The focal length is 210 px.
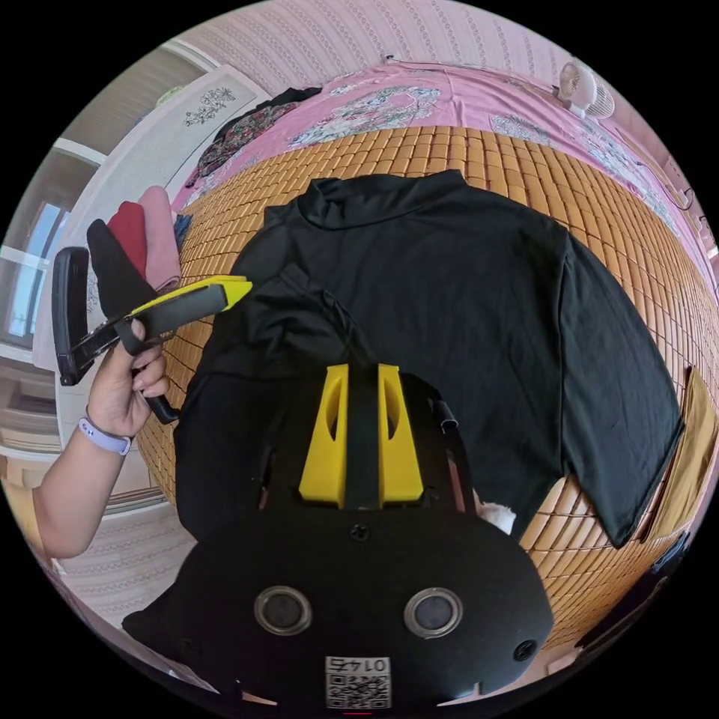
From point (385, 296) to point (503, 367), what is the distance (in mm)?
106

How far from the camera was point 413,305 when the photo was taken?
6.14 inches

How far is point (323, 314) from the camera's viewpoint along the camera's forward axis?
18.3 centimetres

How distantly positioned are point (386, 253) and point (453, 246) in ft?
0.189

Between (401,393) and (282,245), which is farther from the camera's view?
(282,245)

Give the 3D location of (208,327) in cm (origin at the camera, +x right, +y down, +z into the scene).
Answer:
(-20.9, -5.3, 24.0)

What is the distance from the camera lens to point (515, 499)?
0.111 m

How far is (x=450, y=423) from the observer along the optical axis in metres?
0.080

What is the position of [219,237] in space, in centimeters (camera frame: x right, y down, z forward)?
(-24.5, -22.3, 27.2)

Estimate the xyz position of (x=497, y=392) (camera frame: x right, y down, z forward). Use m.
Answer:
(0.096, 0.018, 0.129)

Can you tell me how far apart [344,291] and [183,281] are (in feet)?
1.175

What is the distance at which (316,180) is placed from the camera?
18.5 centimetres

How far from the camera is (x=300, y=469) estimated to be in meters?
0.064

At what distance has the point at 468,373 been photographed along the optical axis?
138mm

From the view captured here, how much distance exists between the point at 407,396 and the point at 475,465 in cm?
9.0

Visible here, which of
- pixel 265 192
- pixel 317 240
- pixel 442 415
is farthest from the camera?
pixel 265 192

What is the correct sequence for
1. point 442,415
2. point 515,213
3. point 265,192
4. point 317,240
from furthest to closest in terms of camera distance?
point 265,192
point 317,240
point 515,213
point 442,415

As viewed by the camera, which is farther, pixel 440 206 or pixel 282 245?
pixel 282 245

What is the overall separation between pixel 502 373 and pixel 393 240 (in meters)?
0.142

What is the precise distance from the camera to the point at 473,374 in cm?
13.7

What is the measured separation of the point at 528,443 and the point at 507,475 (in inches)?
1.07

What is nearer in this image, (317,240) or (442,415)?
(442,415)

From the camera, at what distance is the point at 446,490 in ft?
0.187
